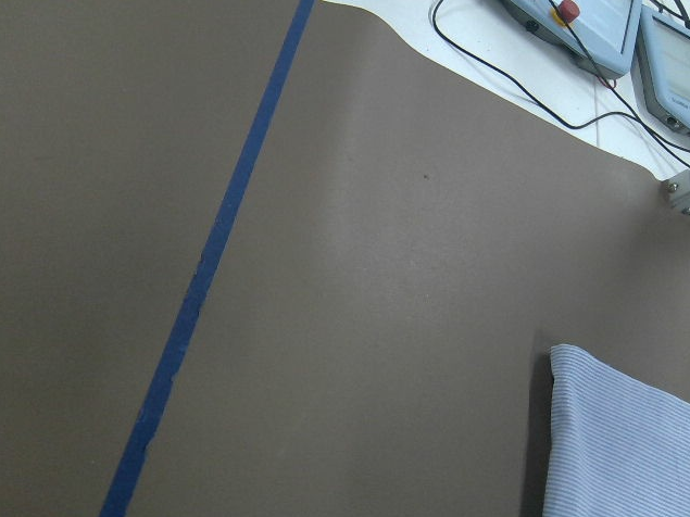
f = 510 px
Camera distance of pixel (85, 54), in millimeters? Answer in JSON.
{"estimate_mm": 293}
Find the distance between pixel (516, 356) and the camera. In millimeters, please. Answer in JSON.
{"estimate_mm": 333}
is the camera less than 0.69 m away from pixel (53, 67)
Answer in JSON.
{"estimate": true}
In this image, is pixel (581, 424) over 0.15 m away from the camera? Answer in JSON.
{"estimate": true}
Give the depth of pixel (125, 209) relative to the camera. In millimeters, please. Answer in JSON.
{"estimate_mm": 267}
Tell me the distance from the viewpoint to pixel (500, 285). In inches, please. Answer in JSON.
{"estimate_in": 13.8}
